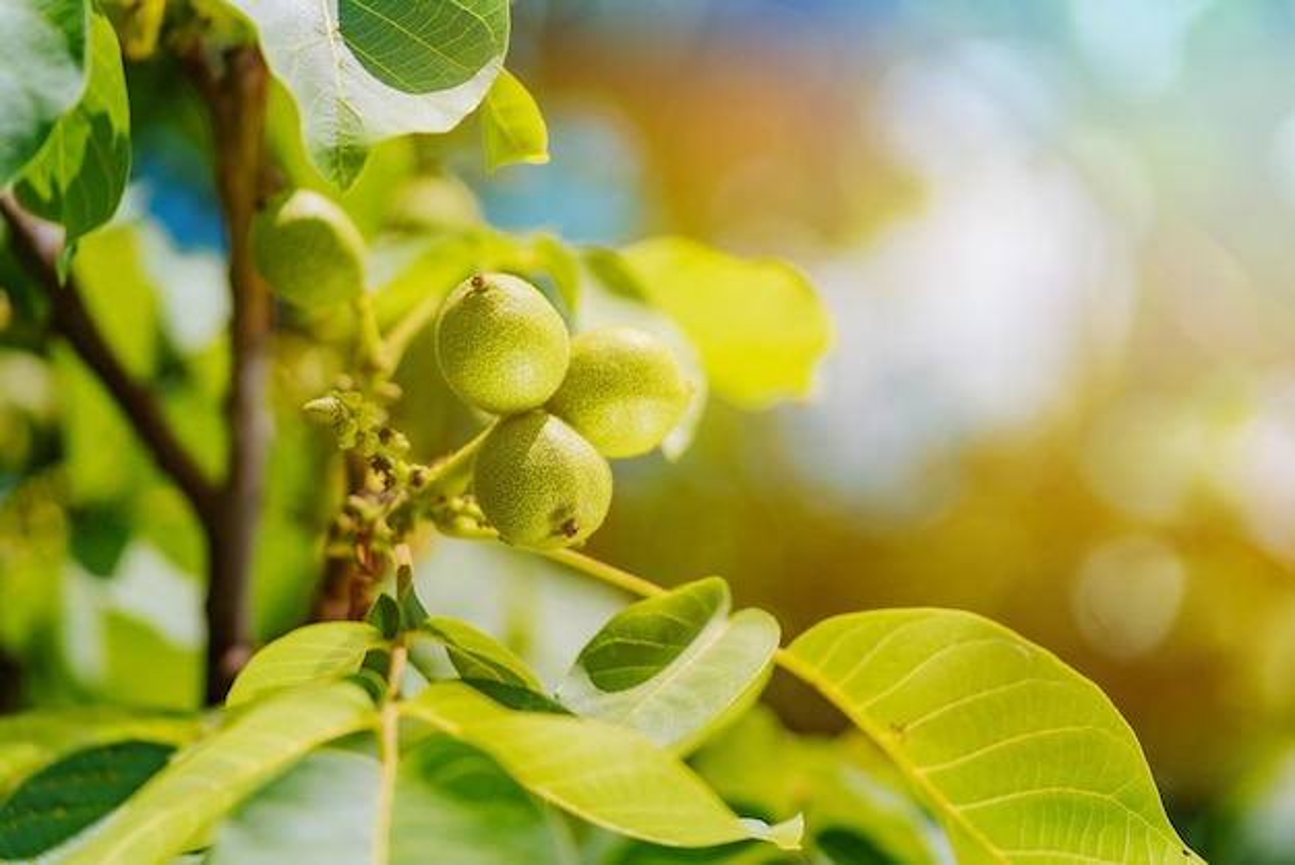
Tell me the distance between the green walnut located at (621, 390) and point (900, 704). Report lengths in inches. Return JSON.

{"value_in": 4.0}

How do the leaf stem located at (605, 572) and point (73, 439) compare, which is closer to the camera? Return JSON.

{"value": "leaf stem located at (605, 572)"}

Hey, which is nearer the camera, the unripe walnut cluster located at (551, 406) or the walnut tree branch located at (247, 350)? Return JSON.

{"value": "unripe walnut cluster"}

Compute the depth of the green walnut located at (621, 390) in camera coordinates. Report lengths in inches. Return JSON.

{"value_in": 20.4}

